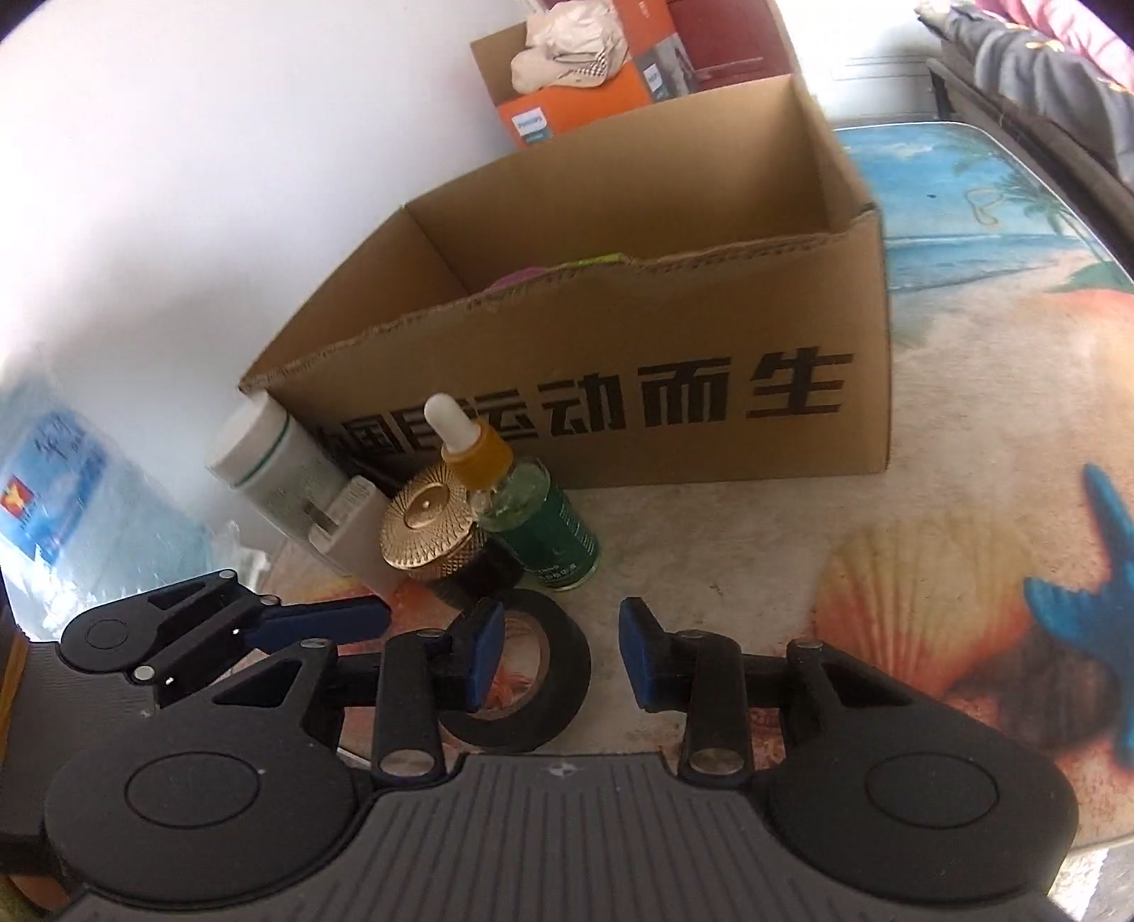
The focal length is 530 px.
**From the wrist camera view, can you tell which is longer in reality, the cardboard box at pixel (730, 350) or the green dropper bottle?**
the cardboard box

**which way does the green dropper bottle move in the image to get to the cardboard box at pixel (730, 350), up or down?**
up

**State whether the green dropper bottle lies to the right or left of the cardboard box at pixel (730, 350) as seen in the image.**
left

